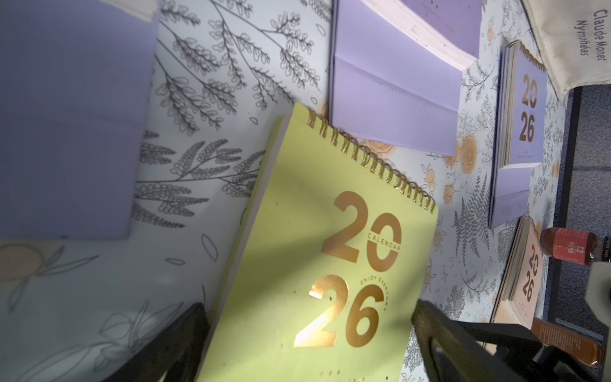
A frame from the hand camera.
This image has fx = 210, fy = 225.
Judging by eye, the spot at pixel <488, 122> is 259mm from the camera.
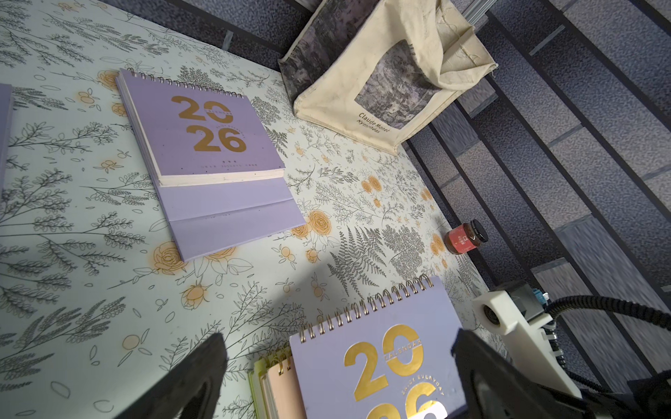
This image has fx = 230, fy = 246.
Judging by eye, the spot at pixel <610, 74> is 513mm from the camera.
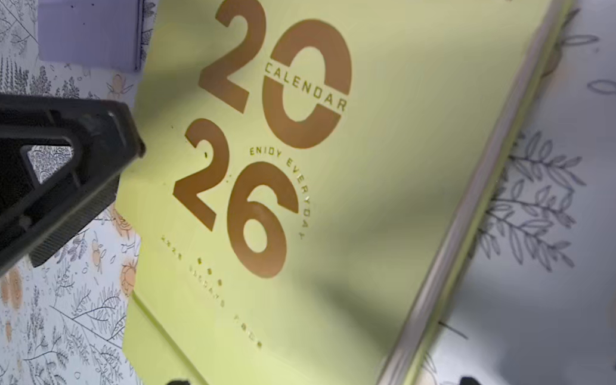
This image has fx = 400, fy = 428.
Judging by eye, the spot at pixel <311, 192> is 126mm from the camera.
